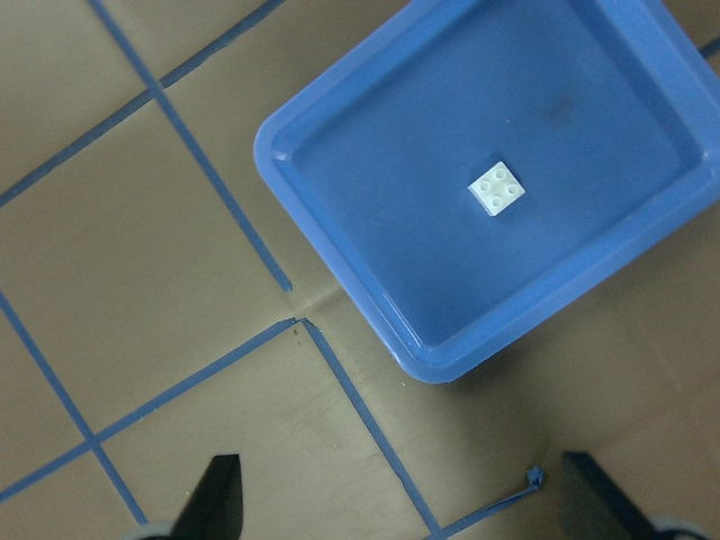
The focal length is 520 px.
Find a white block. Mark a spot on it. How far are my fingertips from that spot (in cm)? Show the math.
Where the fingertips would meet: pixel (403, 459), depth ≈ 16.0 cm
White block: pixel (496, 188), depth ≈ 43.1 cm
Ahead = object depth − fingertip depth = 43.1 − 16.0 = 27.1 cm
Right of the fingertips ≈ 9.8 cm
Down from the fingertips ≈ -12.7 cm
Distance = √(ahead² + right² + down²) = √(27.1² + 9.8² + (-12.7)²) = 31.5 cm
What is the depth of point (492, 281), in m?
0.456
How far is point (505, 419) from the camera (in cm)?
46.4
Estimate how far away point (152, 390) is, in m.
0.489
